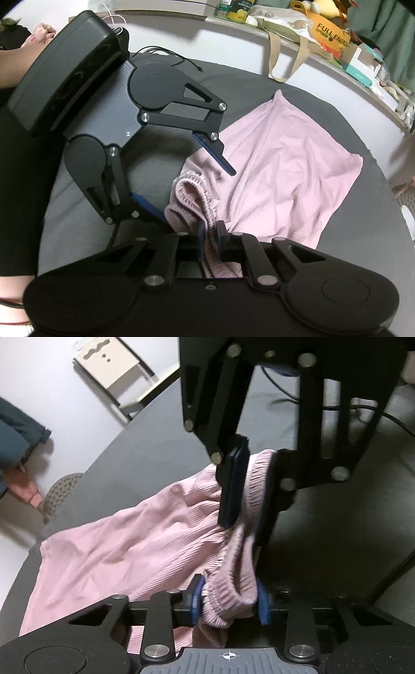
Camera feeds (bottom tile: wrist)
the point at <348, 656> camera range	5.0 cm.
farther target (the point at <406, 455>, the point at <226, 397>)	The point at <406, 455>.
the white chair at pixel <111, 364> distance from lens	149.3 cm.
